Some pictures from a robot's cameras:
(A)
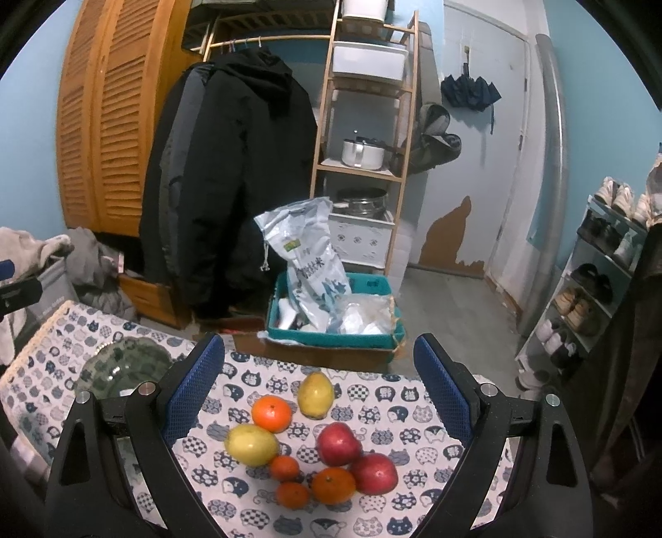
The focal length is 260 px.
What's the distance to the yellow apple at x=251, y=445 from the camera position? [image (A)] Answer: Approx. 287 millimeters.
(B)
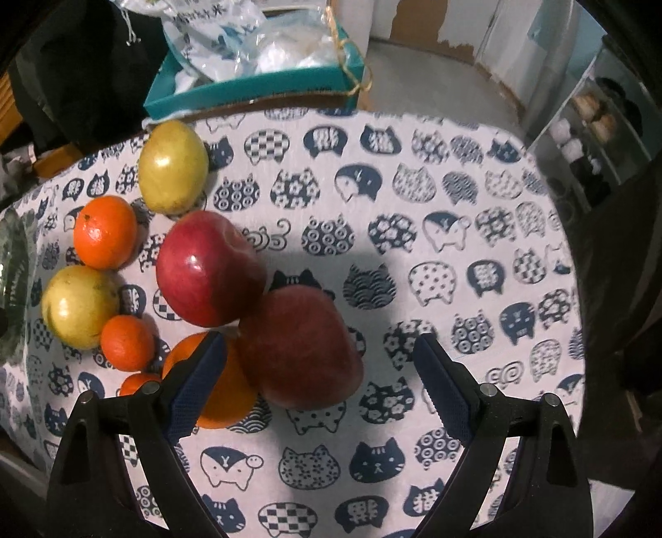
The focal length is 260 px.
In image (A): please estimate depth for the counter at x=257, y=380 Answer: Approx. 443 millimeters.
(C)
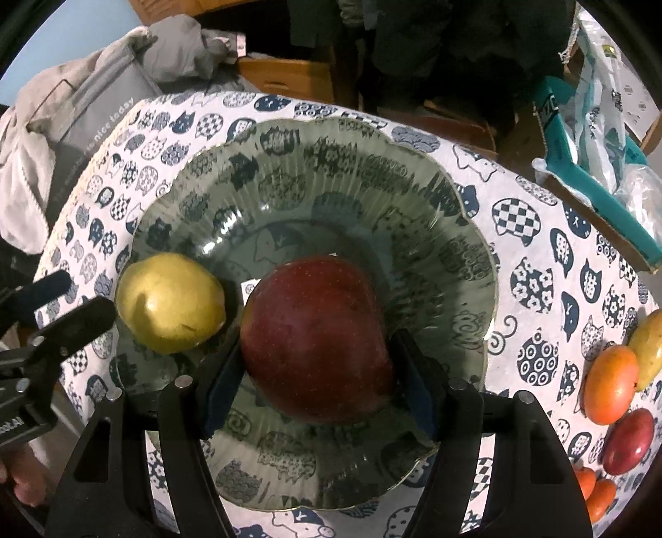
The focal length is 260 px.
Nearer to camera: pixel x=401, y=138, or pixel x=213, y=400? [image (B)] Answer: Pixel x=213, y=400.
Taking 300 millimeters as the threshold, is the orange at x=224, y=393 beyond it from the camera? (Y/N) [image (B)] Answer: N.
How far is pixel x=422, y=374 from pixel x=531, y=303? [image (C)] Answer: Approx. 112 millimeters.
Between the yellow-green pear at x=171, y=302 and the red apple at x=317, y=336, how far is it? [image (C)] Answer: Approx. 103 millimeters.
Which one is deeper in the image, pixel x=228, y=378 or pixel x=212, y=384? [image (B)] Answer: Pixel x=228, y=378.
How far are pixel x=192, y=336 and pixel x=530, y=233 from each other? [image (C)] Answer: Approx. 239 millimeters.
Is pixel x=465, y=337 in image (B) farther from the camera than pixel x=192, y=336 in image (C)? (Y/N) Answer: Y.
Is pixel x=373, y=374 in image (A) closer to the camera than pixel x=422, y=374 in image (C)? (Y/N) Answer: N.
